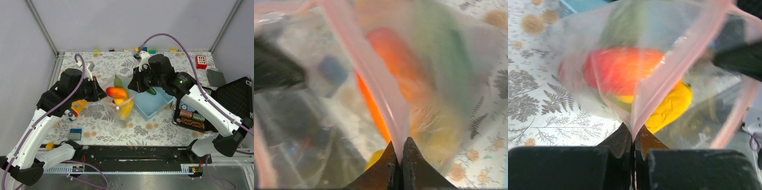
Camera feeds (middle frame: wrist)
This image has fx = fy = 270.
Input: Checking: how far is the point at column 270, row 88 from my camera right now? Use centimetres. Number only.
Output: 20.6
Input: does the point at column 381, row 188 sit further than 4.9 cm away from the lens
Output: yes
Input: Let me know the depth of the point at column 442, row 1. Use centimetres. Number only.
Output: 48.0
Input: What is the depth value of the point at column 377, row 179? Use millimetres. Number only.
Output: 84
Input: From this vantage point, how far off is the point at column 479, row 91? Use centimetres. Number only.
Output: 42.4
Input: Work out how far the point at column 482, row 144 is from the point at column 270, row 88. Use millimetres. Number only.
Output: 327
